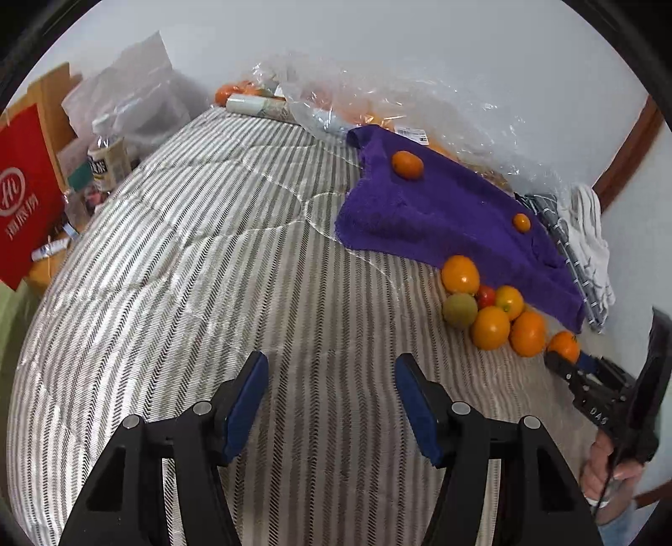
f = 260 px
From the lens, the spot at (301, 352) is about 13 centimeters away.
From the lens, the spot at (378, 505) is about 9 centimeters away.
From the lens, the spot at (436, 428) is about 7 centimeters away.
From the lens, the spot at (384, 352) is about 15 centimeters away.
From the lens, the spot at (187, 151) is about 21 centimeters away.
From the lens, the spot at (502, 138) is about 35 centimeters away.
